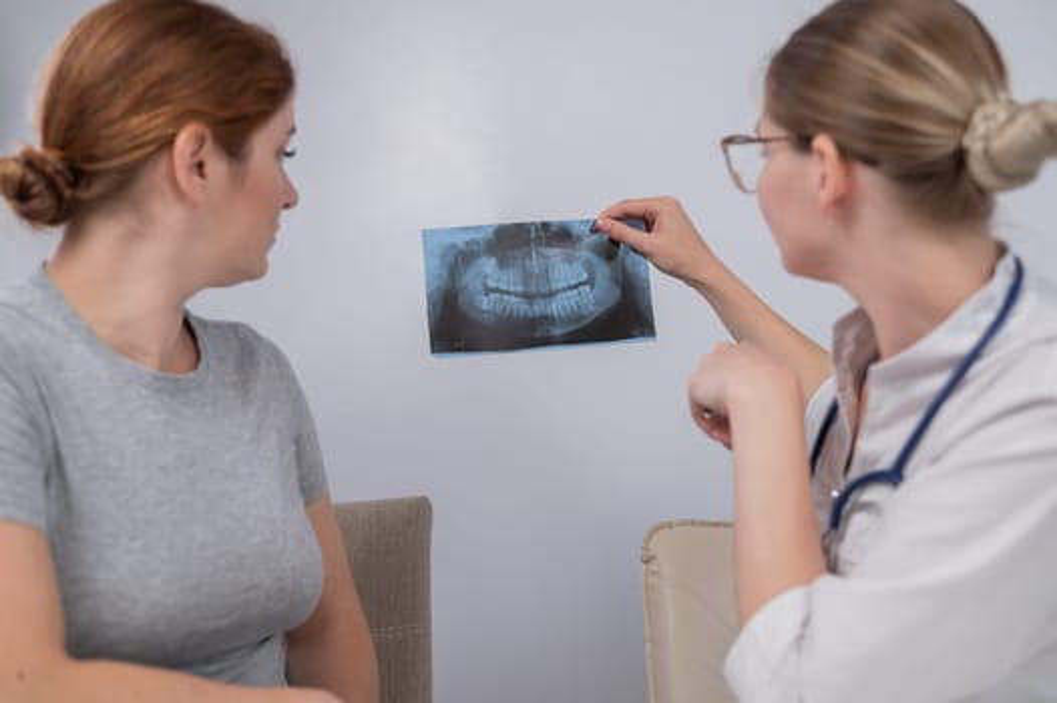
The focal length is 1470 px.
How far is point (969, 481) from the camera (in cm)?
112.5
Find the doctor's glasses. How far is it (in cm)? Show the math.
Location: (752, 157)
Edges: (728, 169), (808, 137)
Apparent size = √((808 − 728)² + (169 − 137)²) = 86 px
Actual size ≈ 8.0 cm
Depth = focal length × actual size ÷ apparent size = 1470 × 8.0 ÷ 86 = 136.7 cm
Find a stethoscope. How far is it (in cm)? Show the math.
Location: (923, 422)
Edges: (826, 545), (1023, 268)
Apparent size = √((1023 − 826)² + (545 − 268)²) = 340 px
Actual size ≈ 28.6 cm
Depth = focal length × actual size ÷ apparent size = 1470 × 28.6 ÷ 340 = 123.7 cm
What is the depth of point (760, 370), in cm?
126.5
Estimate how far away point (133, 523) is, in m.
1.304
